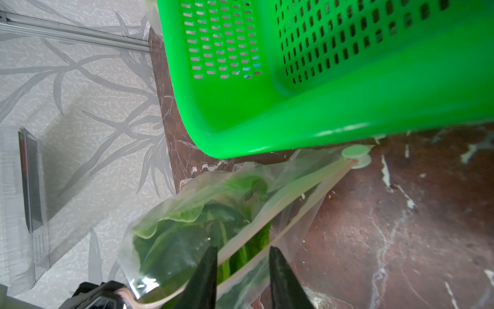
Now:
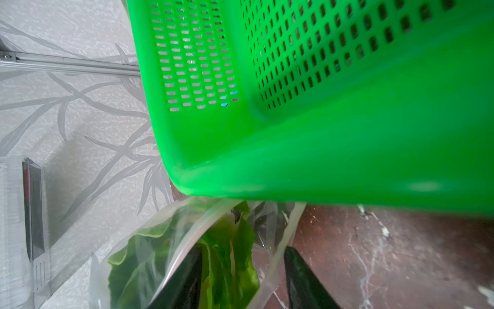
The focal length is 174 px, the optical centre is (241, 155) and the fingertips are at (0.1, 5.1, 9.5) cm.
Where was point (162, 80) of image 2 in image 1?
[186, 44]
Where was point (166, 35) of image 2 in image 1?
out of view
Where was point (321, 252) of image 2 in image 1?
[338, 226]
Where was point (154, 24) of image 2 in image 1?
out of view
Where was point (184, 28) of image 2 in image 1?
out of view
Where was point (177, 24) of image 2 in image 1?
out of view
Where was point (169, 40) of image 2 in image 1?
[194, 1]
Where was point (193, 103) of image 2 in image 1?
[217, 71]
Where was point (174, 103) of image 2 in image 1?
[198, 70]
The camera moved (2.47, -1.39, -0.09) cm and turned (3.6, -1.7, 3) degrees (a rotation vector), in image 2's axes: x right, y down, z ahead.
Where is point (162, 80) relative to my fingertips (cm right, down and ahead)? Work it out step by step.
Match in image 1: (186, 44)
Lens distortion: small
Without the rotation = (186, 44) rotated by (-3.6, 1.7, -3) degrees = (188, 62)
Disparity in x = 188 - 162 = 26 px
Pixels from centre = 188 - 241 = -53 px
Depth = (focal length · move right - pixels from centre · move ahead) / disparity = (174 · 2.47 - (-53) · (-0.09)) / 26 = (429.78 - 4.77) / 26 = 425.01 / 26 = 16.3 cm
Right of the camera ≈ -7.4 cm
Down from the camera ≈ -6.6 cm
From the fingertips = (right, down, depth) - fingertips = (-7.4, -6.6, 16.3) - (0.1, 5.1, 9.5) = (-7.5, -11.7, 6.8) cm
Is that point where the fingertips would close? no
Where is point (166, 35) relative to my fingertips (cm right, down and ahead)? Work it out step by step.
Match in image 1: out of view, so can't triangulate
Depth by eye ≈ 16.2 cm
Right of the camera ≈ -7.0 cm
Down from the camera ≈ -10.5 cm
From the fingertips = (right, down, depth) - fingertips = (-7.0, -10.5, 16.2) - (0.1, 5.1, 9.5) = (-7.1, -15.6, 6.7) cm
Is that point where the fingertips would close? no
